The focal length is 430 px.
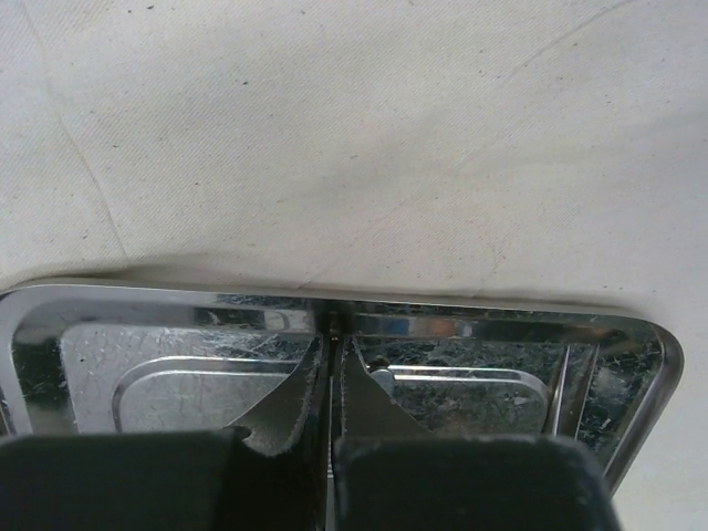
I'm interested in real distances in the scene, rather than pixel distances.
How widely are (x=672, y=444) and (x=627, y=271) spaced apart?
0.103 metres

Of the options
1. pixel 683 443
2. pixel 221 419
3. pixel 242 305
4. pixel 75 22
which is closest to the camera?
pixel 75 22

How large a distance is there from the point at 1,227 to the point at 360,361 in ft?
0.360

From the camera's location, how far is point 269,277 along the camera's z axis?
137mm

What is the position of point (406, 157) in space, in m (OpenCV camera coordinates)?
(0.013, -0.032, 0.124)

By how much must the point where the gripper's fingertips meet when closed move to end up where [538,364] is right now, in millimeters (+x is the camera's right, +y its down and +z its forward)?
(76, 12, 15)

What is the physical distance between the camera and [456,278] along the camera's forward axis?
0.470 ft

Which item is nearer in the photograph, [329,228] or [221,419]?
[329,228]

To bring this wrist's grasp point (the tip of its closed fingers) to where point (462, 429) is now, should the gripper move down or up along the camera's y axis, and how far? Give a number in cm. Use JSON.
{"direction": "down", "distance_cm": 4.1}

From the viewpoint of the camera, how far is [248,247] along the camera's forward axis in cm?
13.2

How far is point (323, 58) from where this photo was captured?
0.111 m

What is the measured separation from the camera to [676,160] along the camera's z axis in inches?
5.22

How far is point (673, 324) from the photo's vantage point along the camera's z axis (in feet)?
0.533

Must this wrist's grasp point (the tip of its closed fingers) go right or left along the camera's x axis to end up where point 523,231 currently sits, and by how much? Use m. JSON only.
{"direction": "right", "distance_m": 0.060}

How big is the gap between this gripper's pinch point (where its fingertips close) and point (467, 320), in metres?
0.045

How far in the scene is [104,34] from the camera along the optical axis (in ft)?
0.341

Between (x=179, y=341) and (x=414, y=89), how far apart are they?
10.9 centimetres

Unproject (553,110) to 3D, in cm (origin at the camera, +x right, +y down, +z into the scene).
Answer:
(5.5, -4.5, 12.2)

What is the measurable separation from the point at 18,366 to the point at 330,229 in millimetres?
114

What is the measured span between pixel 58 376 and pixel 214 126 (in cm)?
10.4

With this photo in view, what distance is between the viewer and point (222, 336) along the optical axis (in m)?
0.145

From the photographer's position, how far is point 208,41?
107 mm

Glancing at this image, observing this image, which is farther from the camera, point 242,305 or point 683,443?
point 683,443

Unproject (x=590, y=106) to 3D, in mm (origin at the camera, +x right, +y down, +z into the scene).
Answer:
(66, -47, 123)

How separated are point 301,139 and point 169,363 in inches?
3.52

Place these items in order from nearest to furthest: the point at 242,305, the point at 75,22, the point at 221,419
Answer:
the point at 75,22, the point at 242,305, the point at 221,419

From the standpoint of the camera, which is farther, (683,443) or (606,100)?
(683,443)
